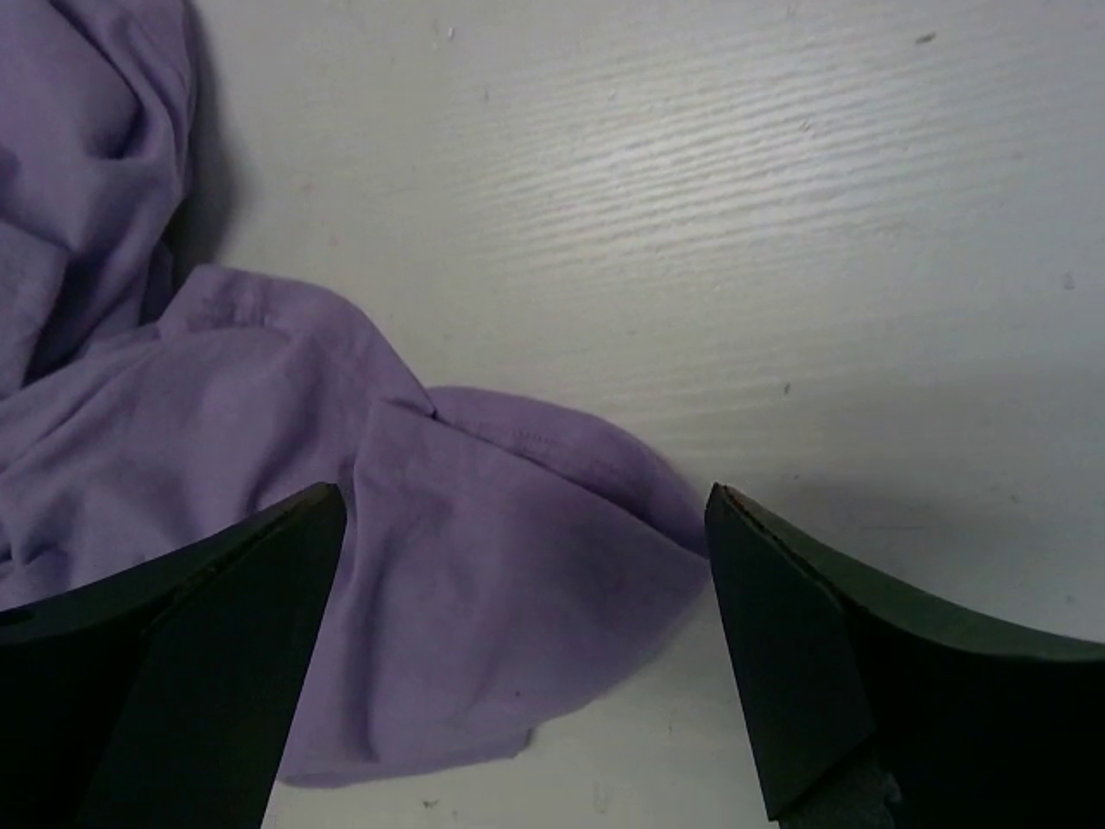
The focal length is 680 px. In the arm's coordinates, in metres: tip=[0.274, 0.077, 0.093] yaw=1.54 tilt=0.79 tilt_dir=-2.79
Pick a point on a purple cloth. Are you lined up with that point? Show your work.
Purple cloth: at (524, 560)
Where the gripper would land if it went straight down: (617, 438)
Offset right in the picture: about -0.028 m
Offset up in the picture: about -0.041 m
Picture right, in the arm's axes = (cos(yaw), sin(yaw)) = (cos(1.54), sin(1.54)) = (0.031, 1.000)
Picture up, in the arm's axes = (-sin(yaw), cos(yaw)) = (-1.000, 0.031)
Move = offset right * picture right + offset up * picture up = -0.028 * (0.031, 1.000) + (-0.041) * (-1.000, 0.031) = (0.040, -0.029) m
New position = tip + move = (0.274, 0.077) + (0.040, -0.029) = (0.314, 0.048) m
Length of the move = sqrt(0.040^2 + (-0.029)^2) = 0.049 m
Lined up (within 0.02 m)? 0.049 >= 0.02, so no
